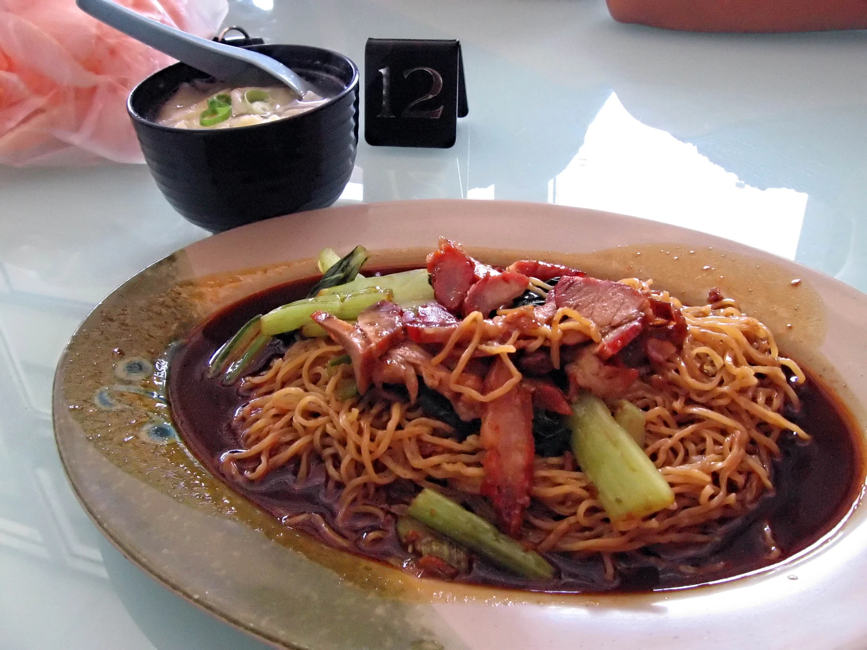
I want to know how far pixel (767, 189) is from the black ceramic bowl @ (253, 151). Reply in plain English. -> The distance of pixel (767, 189) from the black ceramic bowl @ (253, 151) is about 27.5 cm.
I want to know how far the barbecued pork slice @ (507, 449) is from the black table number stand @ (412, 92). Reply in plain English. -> The distance of the barbecued pork slice @ (507, 449) from the black table number stand @ (412, 92) is about 26.8 cm.
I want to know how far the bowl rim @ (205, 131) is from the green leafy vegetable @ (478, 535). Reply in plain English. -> The distance of the bowl rim @ (205, 131) from the green leafy vegetable @ (478, 535) is about 19.9 cm.
